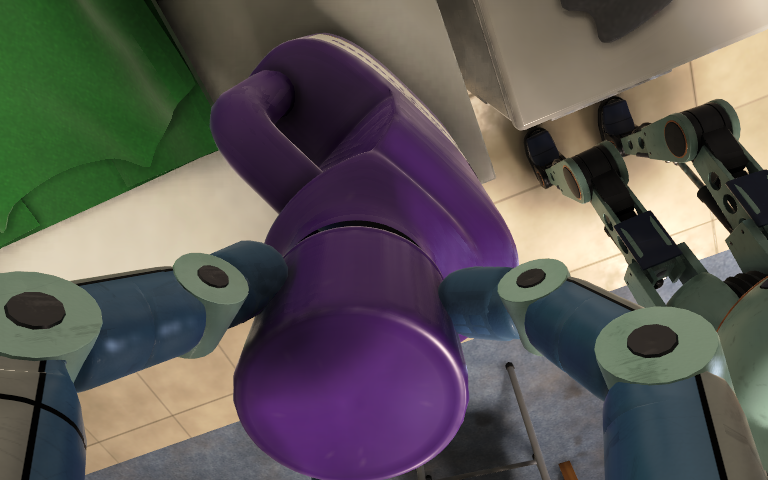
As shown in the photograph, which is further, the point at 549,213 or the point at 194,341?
the point at 549,213

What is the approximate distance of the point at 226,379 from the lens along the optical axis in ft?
5.192

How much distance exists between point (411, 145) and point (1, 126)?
36.5 centimetres

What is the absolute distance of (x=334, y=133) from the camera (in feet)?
0.824

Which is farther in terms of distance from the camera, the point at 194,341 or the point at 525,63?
the point at 525,63

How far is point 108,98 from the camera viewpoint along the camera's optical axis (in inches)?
14.11

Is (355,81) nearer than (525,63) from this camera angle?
Yes

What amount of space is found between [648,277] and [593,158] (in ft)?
0.771

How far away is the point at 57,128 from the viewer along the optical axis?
0.374 m

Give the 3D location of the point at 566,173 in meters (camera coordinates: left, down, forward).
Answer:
(-0.351, -0.128, 0.911)

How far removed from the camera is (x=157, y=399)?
161.4 cm

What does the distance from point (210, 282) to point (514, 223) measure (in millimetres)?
1330

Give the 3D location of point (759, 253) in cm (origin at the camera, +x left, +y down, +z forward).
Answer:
(-58.6, 2.1, 74.0)

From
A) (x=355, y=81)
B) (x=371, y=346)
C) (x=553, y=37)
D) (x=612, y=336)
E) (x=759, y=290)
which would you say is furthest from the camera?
(x=759, y=290)

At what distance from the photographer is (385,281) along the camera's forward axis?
111 mm

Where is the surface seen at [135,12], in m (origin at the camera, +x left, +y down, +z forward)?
(0.161, -0.148, 0.308)

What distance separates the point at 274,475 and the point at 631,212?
5.181 ft

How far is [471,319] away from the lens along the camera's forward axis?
115 millimetres

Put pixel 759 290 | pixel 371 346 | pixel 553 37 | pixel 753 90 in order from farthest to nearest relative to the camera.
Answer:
pixel 753 90
pixel 759 290
pixel 553 37
pixel 371 346

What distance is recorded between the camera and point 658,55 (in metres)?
0.374

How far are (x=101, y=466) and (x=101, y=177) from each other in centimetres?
180.5

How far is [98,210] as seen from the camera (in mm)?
410

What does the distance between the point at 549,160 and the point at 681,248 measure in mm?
505
